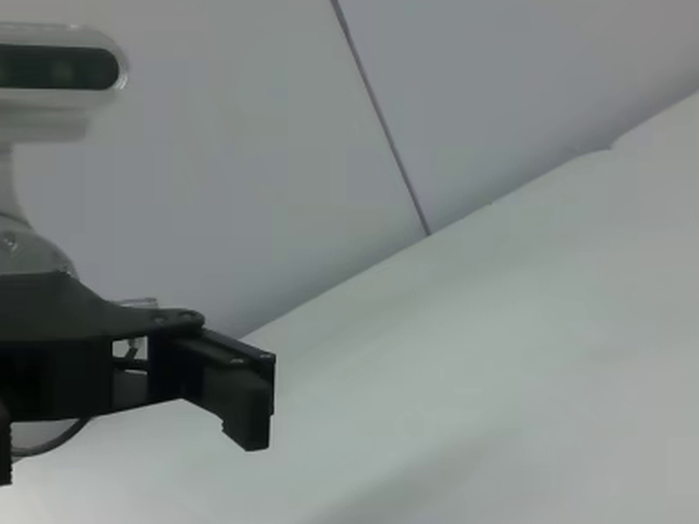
line length point (458, 111) to point (82, 6) (centimetres)	31.9
point (191, 167) observed depth (centimetres)	87.0
depth reading for point (82, 6) (centimetres)	81.2
sensor-to-point (592, 29) distance (centimetres)	95.3
point (458, 111) or point (670, 247) in front	point (670, 247)
estimated depth of point (574, 231) (centimetres)	80.9
